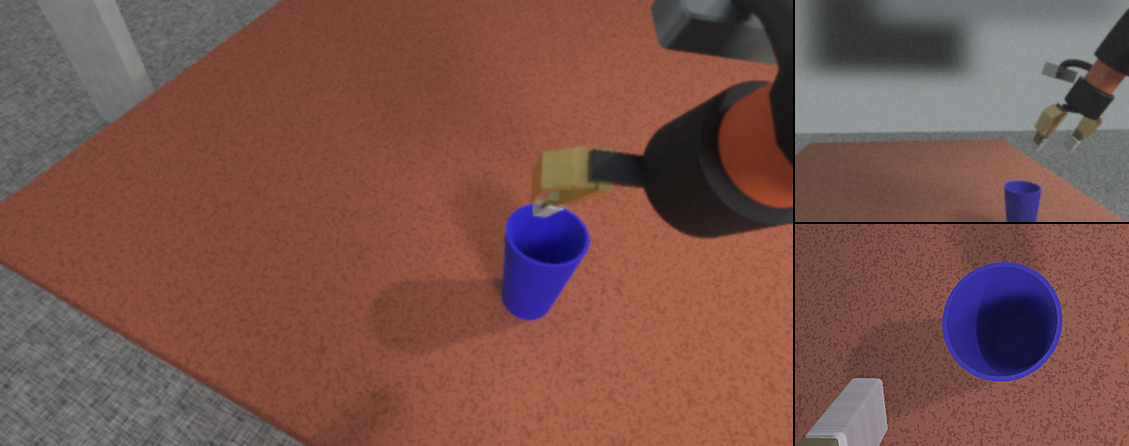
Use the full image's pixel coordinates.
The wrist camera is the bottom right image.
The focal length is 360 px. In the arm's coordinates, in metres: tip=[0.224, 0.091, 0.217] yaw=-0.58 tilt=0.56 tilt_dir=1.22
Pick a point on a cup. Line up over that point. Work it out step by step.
Cup: at (1002, 321)
Going straight down, the gripper lands at: (1045, 395)
Gap right in the image ~ -0.037 m
Gap up in the image ~ 0.063 m
Image right, in the arm's axes = (cos(yaw), sin(yaw)) = (cos(-0.58), sin(-0.58)) = (0.836, -0.548)
Image up, in the arm's axes = (-sin(yaw), cos(yaw)) = (0.548, 0.836)
Move = gap right * image right + gap up * image up = -0.037 * (0.836, -0.548) + 0.063 * (0.548, 0.836) = (0.004, 0.073) m
Target = tip + move = (0.224, 0.091) + (0.004, 0.073) = (0.228, 0.164) m
Distance to move = sqrt(0.004**2 + 0.073**2) = 0.073 m
Lined up to begin with (within 0.02 m)? 0.073 >= 0.02, so no
